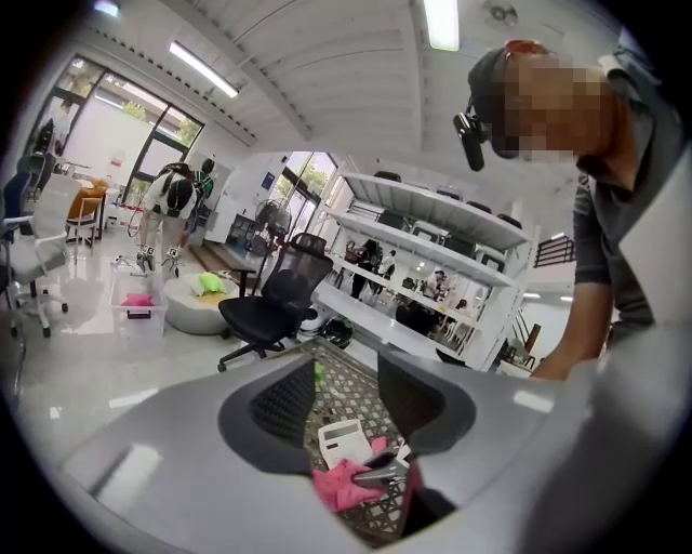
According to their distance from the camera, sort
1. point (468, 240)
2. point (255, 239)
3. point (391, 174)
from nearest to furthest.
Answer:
1. point (468, 240)
2. point (391, 174)
3. point (255, 239)

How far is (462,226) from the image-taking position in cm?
144.4

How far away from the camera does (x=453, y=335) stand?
3.22 meters

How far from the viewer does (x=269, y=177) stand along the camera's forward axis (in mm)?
3843

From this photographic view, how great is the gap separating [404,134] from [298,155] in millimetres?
4241

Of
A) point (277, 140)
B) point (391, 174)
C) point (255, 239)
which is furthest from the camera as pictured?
point (255, 239)

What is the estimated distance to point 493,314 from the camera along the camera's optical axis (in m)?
1.34

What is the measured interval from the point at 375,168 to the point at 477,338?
6.72 m

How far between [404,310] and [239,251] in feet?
12.41

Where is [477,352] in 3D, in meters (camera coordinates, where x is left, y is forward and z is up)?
(-1.335, 1.330, -0.812)

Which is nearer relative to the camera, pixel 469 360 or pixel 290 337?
pixel 290 337

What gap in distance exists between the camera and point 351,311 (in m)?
1.52

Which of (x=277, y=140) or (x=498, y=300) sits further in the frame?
(x=277, y=140)

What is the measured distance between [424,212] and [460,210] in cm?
45.2

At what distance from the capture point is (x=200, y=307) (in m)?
1.03

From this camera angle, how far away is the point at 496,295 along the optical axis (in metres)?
1.36

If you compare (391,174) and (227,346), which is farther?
(391,174)

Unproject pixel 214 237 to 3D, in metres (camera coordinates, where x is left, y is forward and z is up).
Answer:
(2.888, 2.869, 0.793)

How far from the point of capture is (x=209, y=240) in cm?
288.1

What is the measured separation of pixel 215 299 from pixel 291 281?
0.85 meters

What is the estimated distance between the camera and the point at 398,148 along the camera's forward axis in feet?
5.99

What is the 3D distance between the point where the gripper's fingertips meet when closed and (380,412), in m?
0.55

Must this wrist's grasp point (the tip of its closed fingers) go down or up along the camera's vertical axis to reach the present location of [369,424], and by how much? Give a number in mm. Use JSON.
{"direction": "down", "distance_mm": 406}

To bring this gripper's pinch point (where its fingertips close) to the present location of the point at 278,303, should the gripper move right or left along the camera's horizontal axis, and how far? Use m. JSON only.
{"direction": "left", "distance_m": 0.609}

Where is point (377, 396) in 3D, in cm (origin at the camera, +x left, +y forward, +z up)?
(-11.0, 52.5, -46.4)

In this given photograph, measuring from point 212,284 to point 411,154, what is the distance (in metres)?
2.87

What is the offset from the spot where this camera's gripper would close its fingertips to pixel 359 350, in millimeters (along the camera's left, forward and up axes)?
(-111, 1590, -788)
